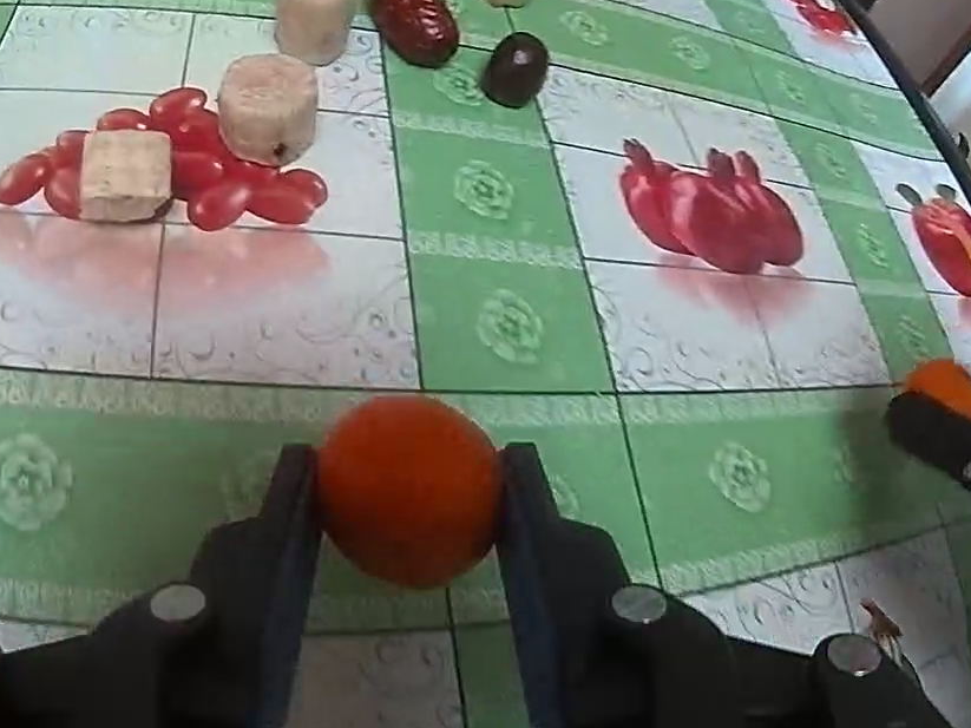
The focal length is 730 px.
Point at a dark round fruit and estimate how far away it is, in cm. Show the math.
Pixel: (513, 70)
Endpoints: (499, 105), (534, 35)
Size in pixels = √((534 − 499)² + (105 − 35)²) = 78 px
True size ≈ 2.8 cm
Depth = focal length × true size / size in pixels = 730 × 2.8 / 78 = 26.2 cm
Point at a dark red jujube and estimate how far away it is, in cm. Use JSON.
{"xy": [411, 2], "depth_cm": 23.7}
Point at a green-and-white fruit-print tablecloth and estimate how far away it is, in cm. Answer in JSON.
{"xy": [511, 221], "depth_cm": 22.1}
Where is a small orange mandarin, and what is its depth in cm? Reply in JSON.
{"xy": [411, 489], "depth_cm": 9.9}
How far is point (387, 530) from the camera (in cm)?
9.9
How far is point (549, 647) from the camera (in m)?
0.072
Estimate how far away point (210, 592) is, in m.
0.077
